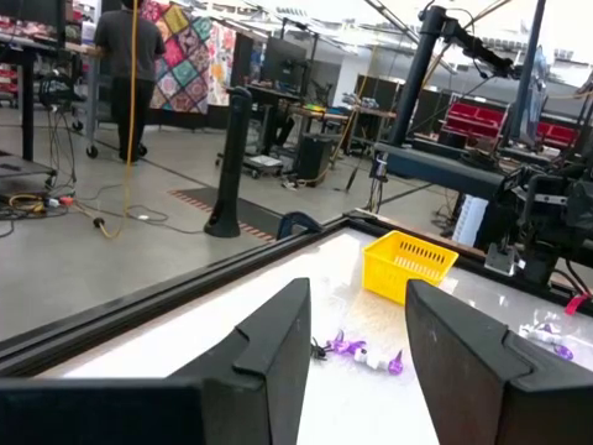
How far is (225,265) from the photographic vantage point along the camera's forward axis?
52.1cm

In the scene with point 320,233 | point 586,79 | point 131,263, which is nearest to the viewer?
point 320,233

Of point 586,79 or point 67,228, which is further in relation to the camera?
point 586,79

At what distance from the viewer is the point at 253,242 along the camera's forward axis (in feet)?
9.24

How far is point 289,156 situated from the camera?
505.6cm

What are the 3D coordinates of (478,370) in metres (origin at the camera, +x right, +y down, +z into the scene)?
(0.031, 0.025, 0.065)

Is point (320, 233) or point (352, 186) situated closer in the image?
point (320, 233)

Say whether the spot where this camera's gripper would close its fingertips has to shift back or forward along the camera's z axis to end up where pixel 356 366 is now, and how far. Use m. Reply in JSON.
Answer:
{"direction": "forward", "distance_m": 0.277}

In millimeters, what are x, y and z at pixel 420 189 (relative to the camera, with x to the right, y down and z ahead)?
(1554, -409, 4905)

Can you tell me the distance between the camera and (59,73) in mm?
4031

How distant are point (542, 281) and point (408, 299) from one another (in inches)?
27.34

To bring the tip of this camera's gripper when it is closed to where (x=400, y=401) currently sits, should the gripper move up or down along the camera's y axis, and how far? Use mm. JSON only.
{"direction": "down", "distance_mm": 140}

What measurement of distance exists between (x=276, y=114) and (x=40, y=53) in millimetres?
2414

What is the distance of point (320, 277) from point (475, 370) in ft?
1.65

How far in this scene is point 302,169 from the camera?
4.67m

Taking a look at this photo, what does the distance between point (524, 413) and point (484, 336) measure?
0.059 ft

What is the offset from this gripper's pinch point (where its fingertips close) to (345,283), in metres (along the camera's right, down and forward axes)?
(0.052, 0.066, 0.454)

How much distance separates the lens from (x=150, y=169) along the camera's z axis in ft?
13.00

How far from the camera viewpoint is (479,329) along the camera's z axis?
0.07 metres

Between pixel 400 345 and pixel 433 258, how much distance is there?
22.5 cm

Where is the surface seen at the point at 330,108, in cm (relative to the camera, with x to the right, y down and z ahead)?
(43.0, -142.1, 497.2)

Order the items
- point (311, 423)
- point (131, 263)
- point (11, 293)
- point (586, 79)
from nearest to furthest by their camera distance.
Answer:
point (311, 423)
point (11, 293)
point (131, 263)
point (586, 79)

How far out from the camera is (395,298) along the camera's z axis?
53.1cm

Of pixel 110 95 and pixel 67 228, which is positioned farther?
pixel 110 95

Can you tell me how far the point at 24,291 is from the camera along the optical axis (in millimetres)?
1824

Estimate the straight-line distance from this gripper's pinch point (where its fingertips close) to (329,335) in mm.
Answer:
336

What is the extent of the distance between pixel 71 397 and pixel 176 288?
427mm
